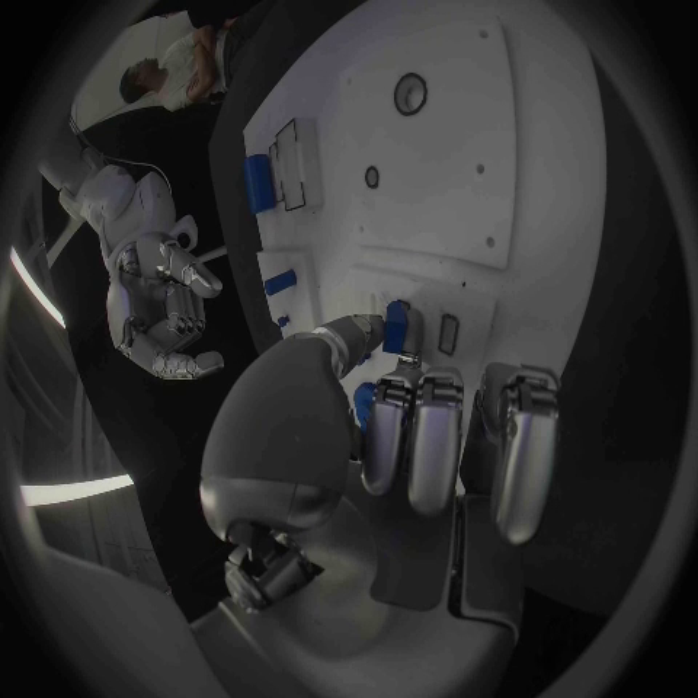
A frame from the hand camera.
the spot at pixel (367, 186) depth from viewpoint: 12 cm
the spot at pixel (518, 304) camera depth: 9 cm
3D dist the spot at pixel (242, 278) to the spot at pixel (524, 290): 55 cm
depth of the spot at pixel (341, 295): 20 cm
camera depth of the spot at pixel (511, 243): 8 cm
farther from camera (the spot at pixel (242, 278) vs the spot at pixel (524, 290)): The spot at pixel (242, 278)
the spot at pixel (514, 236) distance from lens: 8 cm
